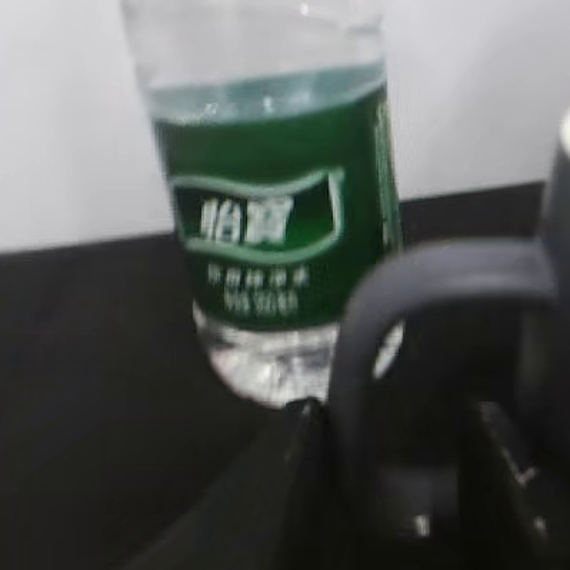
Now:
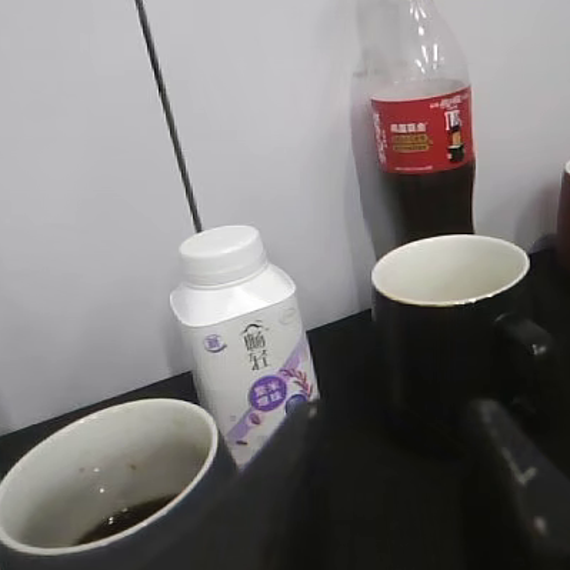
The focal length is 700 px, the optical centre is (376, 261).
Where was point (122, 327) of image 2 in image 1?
[515, 82]
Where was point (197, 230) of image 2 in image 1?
out of view
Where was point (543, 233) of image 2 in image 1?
out of view
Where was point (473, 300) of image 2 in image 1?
out of view
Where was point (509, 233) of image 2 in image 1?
out of view
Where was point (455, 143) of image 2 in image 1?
out of view
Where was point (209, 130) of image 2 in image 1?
out of view
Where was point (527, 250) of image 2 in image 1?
out of view
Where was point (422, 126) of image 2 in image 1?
out of view
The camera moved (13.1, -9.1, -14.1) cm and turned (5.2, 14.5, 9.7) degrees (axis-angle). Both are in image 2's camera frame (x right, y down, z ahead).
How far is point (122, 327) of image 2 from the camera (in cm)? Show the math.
Match in image 1: (515, 82)
Lens distortion: small
Corrected for the turn = (515, 82) rotated by (-5.2, -14.5, -9.7) degrees = (310, 145)
Parallax in x = 310 - 122 = 188 px
Pixels from centre = 310 - 376 = -66 px
Depth = (focal length · move right - pixels from centre · move ahead) / parallax = (700 · 13.1 - (-66) · (-14.1)) / 188 = (9170 - 930.6) / 188 = 8239.4 / 188 = 43.8 cm
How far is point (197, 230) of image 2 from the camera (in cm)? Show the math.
Match in image 1: out of view, so can't triangulate
Depth ≈ 44.8 cm
